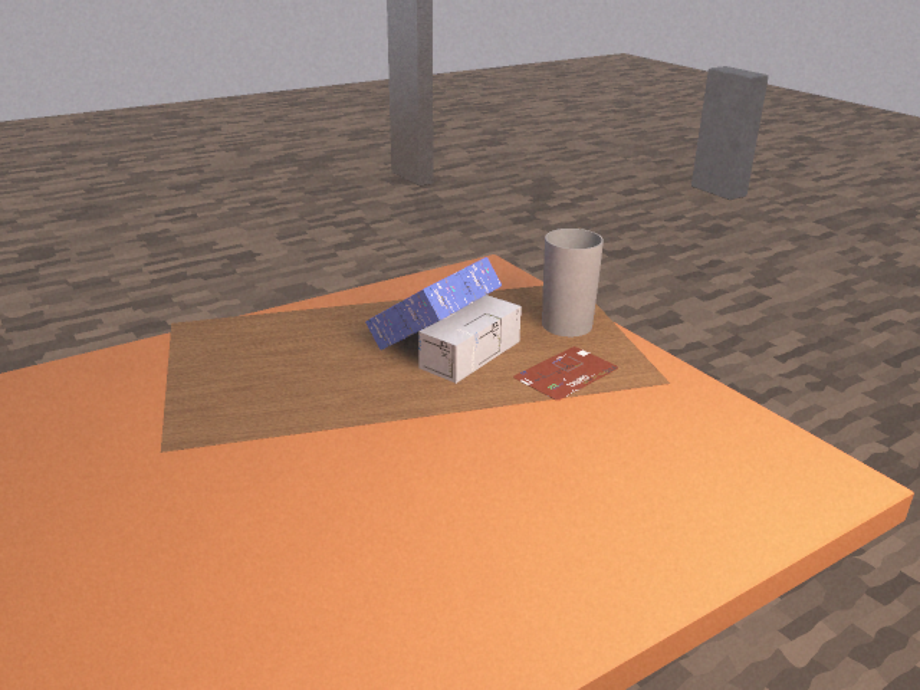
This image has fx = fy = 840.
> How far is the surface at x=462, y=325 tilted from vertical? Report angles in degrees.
about 90°
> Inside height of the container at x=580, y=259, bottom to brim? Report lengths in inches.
about 3.5 inches
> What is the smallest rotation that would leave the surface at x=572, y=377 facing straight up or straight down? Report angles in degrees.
about 0°
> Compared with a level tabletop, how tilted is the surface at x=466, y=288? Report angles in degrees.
about 53°
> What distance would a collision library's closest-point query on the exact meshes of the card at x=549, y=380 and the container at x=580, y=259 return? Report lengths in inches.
about 0.9 inches
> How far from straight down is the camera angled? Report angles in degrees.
about 62°
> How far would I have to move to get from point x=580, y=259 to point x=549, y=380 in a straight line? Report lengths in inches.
about 4.7 inches
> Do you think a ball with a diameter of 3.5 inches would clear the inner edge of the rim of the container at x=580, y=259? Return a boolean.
false
